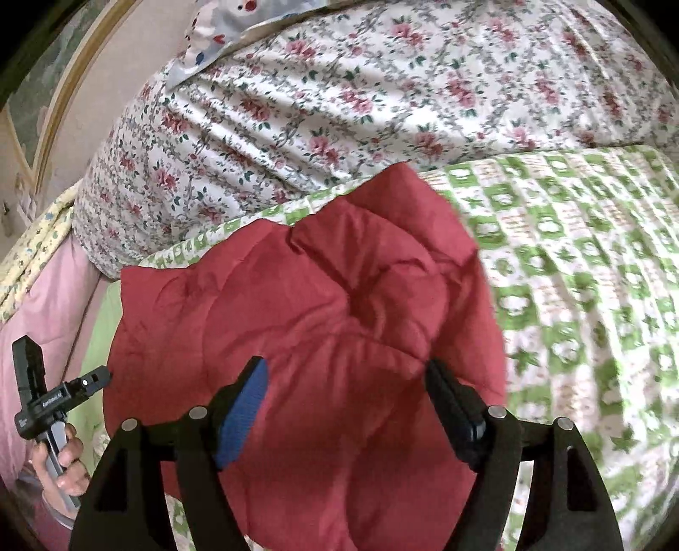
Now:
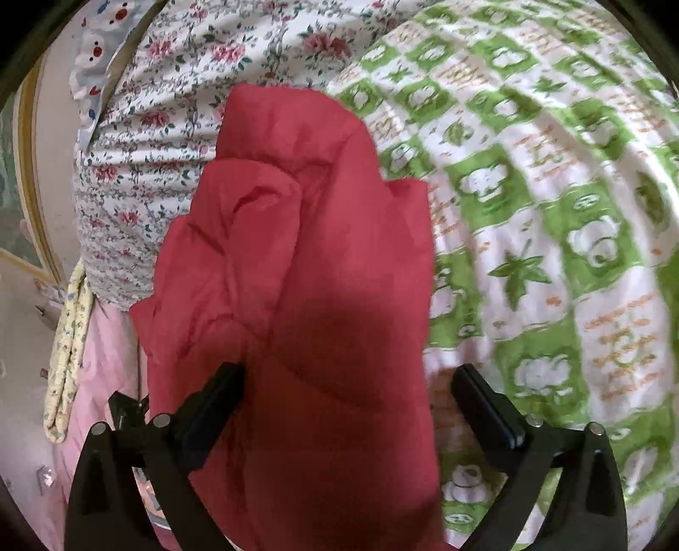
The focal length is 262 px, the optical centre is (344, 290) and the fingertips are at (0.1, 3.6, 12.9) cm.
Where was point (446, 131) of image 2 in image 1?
[496, 262]
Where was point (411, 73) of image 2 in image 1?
[483, 206]
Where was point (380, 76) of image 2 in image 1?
[460, 196]
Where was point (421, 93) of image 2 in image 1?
[487, 226]
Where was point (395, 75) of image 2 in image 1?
[472, 201]
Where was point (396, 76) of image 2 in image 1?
[472, 203]
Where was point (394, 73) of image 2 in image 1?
[470, 199]
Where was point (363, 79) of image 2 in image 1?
[447, 191]
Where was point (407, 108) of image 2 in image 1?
[474, 232]
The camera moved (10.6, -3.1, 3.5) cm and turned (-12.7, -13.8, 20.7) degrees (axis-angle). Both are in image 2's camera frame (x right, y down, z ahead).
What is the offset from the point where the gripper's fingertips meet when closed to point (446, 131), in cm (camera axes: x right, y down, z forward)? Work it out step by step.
Match in image 1: (496, 262)
Lens distortion: too large to triangulate
Depth ≈ 13.4 cm
Right of the camera ≈ 6.4 cm
Down from the camera ≈ -10.0 cm
From the fingertips = (right, down, depth) - fingertips = (6.4, -10.0, 13.4) - (0.1, 3.6, 12.9) = (6.3, -13.6, 0.5) cm
Would the fingertips close on that exact spot? no
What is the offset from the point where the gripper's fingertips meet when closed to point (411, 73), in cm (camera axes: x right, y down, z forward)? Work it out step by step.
Match in image 1: (483, 206)
Lens distortion: too large to triangulate
Depth ≈ 15.2 cm
Right of the camera ≈ 5.4 cm
Down from the camera ≈ -17.5 cm
From the fingertips = (right, down, depth) - fingertips = (5.4, -17.5, 15.2) - (0.1, 3.6, 12.9) = (5.3, -21.1, 2.3) cm
Would the fingertips close on that exact spot? no
